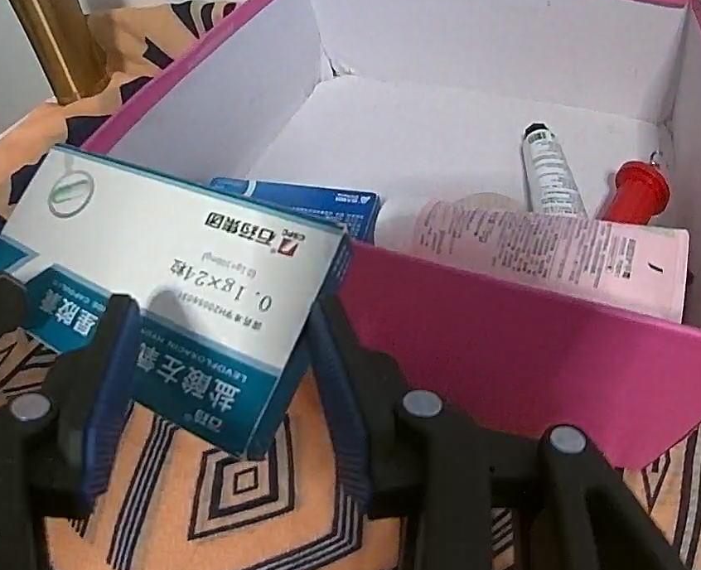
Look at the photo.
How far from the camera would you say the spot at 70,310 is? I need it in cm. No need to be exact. Approximately 14 centimetres.
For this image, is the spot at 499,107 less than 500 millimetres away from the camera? yep
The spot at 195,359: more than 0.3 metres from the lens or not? nope
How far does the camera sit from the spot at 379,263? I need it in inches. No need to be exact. Around 6 inches.
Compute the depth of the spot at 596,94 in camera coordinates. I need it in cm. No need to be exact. It's about 31 centimetres away.
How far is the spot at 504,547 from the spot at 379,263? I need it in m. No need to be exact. It's about 0.13 metres.
